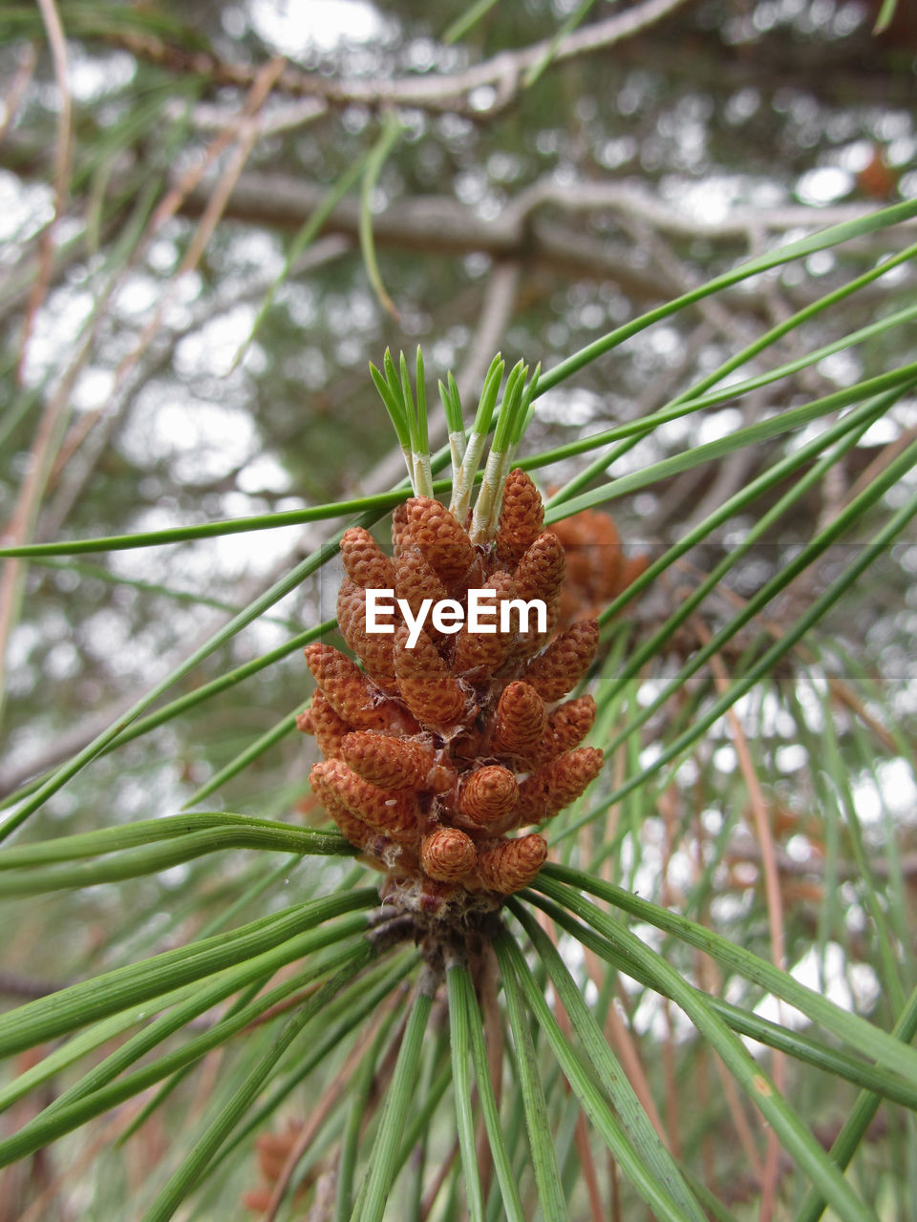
Prompt: I need the width of the pine candle at (453, 709). [centimeters] Leave out the unit.
Response: 3.3

Prompt: The length of the pine candle at (453, 709) is what, in centimeters? Leave out the unit.
Response: 5.3

Prompt: What's the 3D distance the pine candle at (453, 709) to the small brown bud at (365, 640), in centimeters? Leave out the unit.
Response: 1.3

Prompt: Tell me how far into the scene the small brown bud at (365, 640) sits, measured from the camera. [centimeters] Leave out the unit.
Response: 13.3

